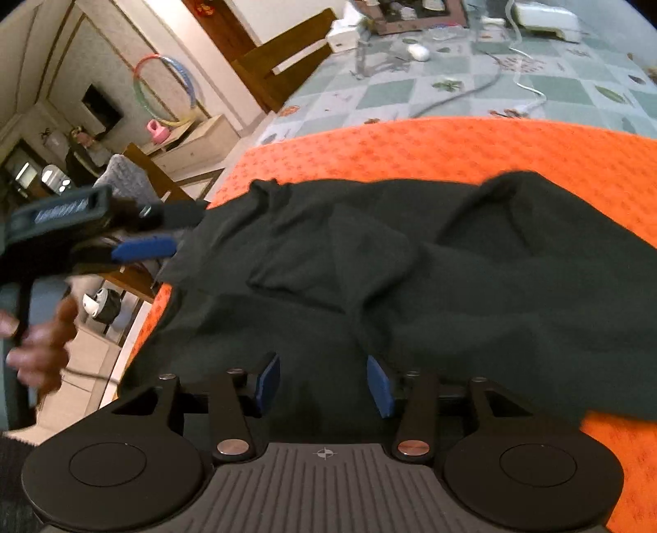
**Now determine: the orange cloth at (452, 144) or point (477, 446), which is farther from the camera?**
The orange cloth at (452, 144)

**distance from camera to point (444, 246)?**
23.2 centimetres

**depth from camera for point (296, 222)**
31.6 centimetres

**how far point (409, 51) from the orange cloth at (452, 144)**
36.4 centimetres

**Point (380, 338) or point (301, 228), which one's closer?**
Point (380, 338)

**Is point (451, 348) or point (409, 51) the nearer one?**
Point (451, 348)

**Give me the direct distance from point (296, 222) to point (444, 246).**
15.5 centimetres

